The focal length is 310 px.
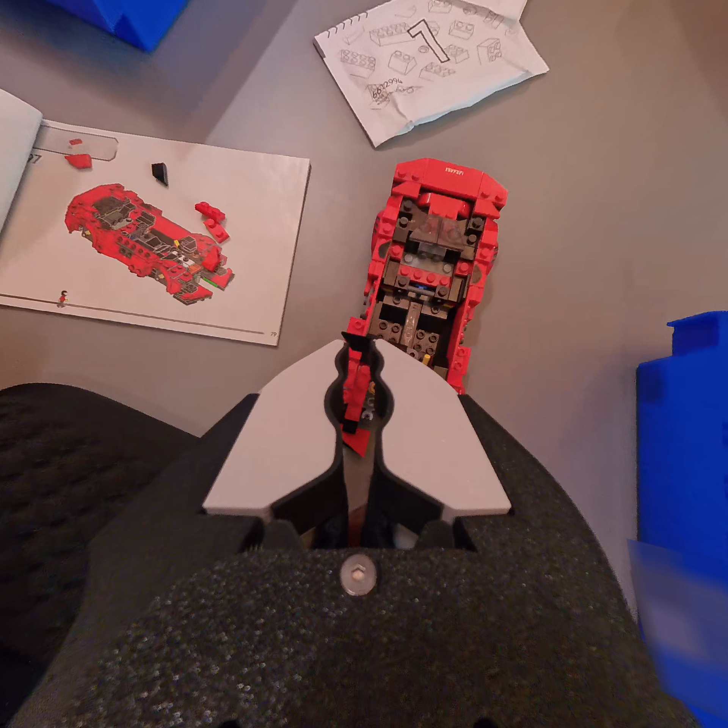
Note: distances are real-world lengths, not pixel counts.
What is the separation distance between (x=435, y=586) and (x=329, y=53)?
0.990 feet

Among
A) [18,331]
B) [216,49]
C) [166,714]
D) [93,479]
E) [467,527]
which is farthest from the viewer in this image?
[216,49]

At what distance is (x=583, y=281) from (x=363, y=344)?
0.15m

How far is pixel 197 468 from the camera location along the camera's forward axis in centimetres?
7.2

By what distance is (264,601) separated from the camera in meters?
0.05

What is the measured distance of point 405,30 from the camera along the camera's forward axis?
21.2 centimetres

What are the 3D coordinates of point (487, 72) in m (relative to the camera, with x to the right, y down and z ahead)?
(0.084, -0.198, 0.208)

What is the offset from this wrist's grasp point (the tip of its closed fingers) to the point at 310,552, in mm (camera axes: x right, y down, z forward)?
(-8, 42, -91)

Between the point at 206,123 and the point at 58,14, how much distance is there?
0.440ft

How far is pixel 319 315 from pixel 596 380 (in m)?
0.18

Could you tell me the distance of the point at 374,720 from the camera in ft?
0.12

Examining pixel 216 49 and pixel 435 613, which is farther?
pixel 216 49

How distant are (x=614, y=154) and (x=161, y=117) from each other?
0.31 m

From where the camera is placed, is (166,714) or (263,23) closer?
(166,714)

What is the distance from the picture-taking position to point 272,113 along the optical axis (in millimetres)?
208

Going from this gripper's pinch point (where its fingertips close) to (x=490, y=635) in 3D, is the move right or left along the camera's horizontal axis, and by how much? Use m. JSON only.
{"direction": "right", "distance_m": 0.020}

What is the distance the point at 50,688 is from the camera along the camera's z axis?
4.2cm

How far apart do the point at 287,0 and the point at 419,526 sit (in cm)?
33.8

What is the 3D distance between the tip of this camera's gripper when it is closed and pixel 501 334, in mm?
102

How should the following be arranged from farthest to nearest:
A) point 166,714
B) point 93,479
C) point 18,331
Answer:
1. point 18,331
2. point 93,479
3. point 166,714

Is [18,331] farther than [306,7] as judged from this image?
No

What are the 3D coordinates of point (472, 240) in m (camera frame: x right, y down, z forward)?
(0.062, -0.070, 0.174)

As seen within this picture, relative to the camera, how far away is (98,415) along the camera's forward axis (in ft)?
0.56

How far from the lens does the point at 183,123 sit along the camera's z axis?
206 millimetres

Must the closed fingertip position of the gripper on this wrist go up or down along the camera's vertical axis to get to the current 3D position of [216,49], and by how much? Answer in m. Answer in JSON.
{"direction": "up", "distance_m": 0.209}

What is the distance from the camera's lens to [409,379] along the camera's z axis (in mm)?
100

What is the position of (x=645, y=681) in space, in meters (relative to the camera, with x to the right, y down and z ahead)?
(0.039, 0.044, 0.042)
